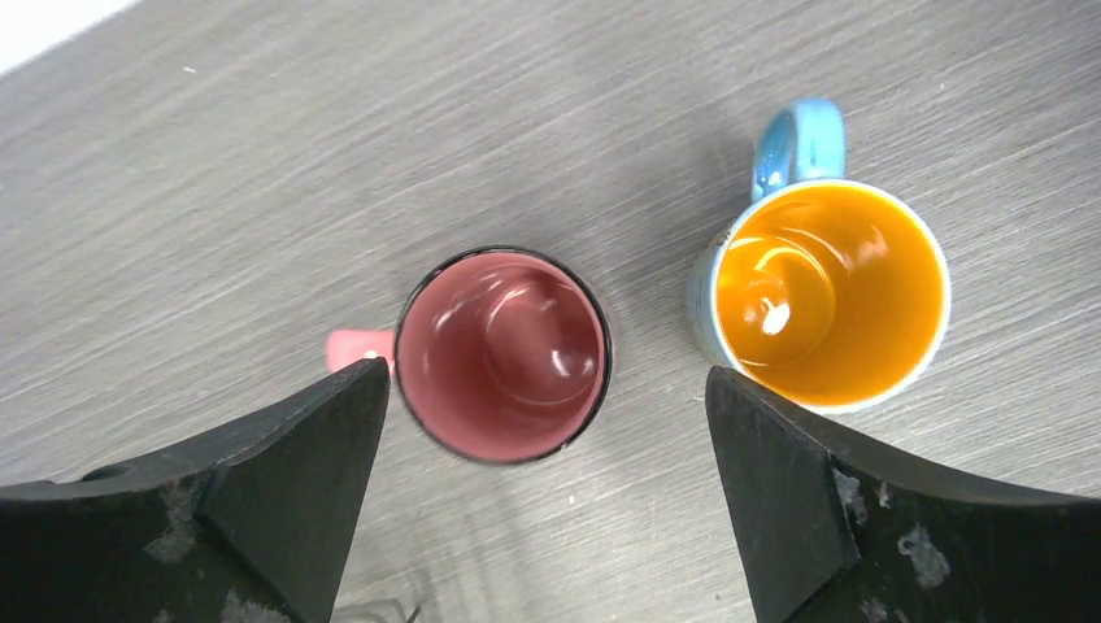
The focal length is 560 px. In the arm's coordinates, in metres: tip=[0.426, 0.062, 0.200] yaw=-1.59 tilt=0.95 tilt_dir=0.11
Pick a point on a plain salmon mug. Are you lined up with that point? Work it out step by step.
Plain salmon mug: pixel (495, 349)
Spot straight below the gripper: (602, 359)
Offset right in the image ≈ -0.063 m
Offset up in the image ≈ 0.006 m
Image right, in the arm's axes = (cos(yaw), sin(yaw)) = (cos(-1.59), sin(-1.59)) = (-0.019, -1.000)
Image up, in the arm's axes = (-sin(yaw), cos(yaw)) = (1.000, -0.019)
Move = offset right · image right + offset up · image up = -0.063 · (-0.019, -1.000) + 0.006 · (1.000, -0.019) = (0.007, 0.063) m
New position = tip + move = (0.426, 0.062) + (0.007, 0.063) = (0.433, 0.125) m
Distance to move = √(0.007² + 0.063²) = 0.063 m
Lined up (within 0.02 m)? 0.063 ≥ 0.02, so no
